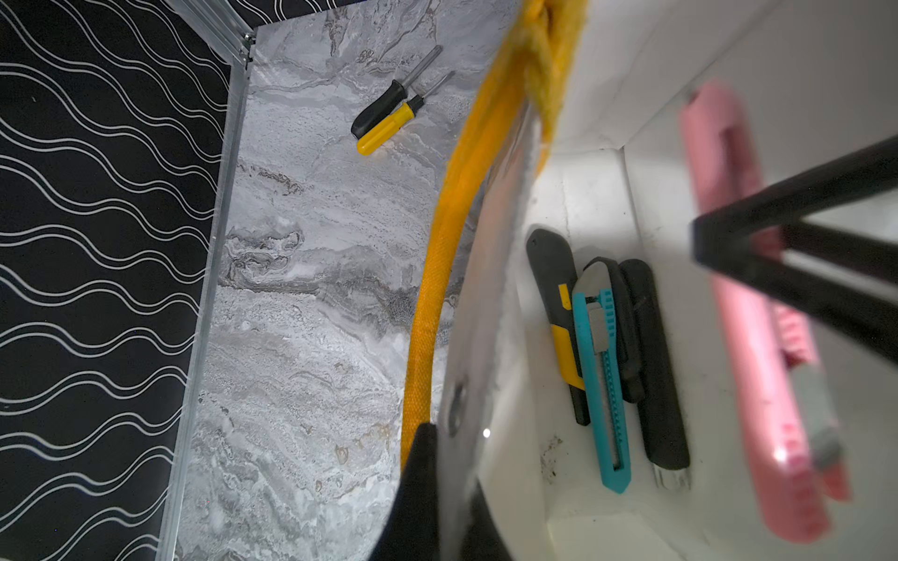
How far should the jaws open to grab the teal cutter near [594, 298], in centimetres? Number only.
2.7
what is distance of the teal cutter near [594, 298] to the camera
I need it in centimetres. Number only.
24.9
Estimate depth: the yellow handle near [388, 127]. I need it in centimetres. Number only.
35.6
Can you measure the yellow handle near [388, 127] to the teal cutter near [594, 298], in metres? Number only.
0.271
